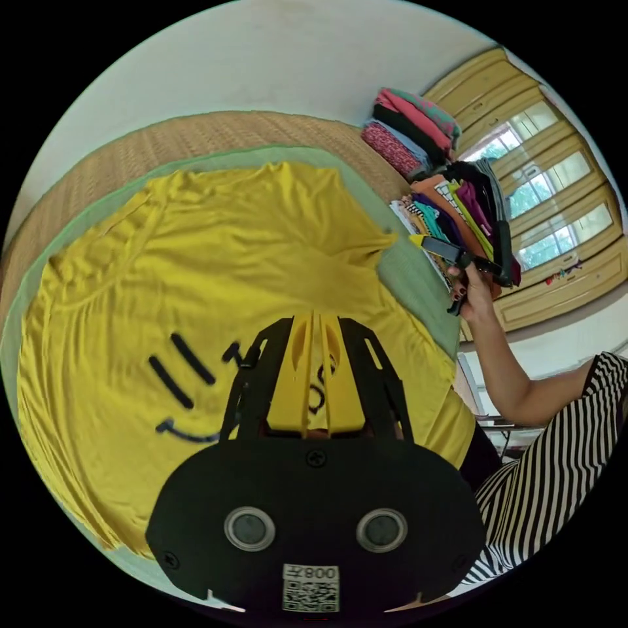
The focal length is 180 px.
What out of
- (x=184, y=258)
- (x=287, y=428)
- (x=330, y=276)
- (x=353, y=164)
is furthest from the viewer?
(x=353, y=164)

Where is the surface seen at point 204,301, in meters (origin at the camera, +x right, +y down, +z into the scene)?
(-0.111, -0.018, 0.162)

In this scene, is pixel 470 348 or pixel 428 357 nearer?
pixel 428 357

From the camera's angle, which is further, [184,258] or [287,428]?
[184,258]

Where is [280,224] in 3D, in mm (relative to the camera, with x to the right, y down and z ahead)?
(-49, -129, 227)

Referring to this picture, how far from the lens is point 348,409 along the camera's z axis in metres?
0.066

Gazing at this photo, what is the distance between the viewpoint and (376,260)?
28.7cm

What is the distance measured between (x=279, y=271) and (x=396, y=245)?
0.896 ft

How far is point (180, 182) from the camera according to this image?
0.165 metres

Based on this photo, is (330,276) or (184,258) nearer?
(184,258)

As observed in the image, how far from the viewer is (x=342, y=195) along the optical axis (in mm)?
314

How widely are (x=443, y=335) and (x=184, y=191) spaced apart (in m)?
0.517

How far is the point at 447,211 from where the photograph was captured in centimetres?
32.1

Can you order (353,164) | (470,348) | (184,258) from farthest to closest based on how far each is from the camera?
(470,348) > (353,164) > (184,258)

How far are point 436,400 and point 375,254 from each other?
0.910 feet

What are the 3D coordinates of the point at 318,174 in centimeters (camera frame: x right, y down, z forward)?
(0.2, -29.2, 30.2)

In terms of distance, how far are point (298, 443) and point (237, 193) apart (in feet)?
0.940

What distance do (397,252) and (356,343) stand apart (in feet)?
1.061

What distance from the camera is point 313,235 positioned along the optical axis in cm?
24.7

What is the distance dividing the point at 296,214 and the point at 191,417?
28.2 centimetres

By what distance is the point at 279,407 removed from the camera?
0.066 m

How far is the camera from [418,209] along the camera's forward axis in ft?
1.190

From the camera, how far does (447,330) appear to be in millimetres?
352
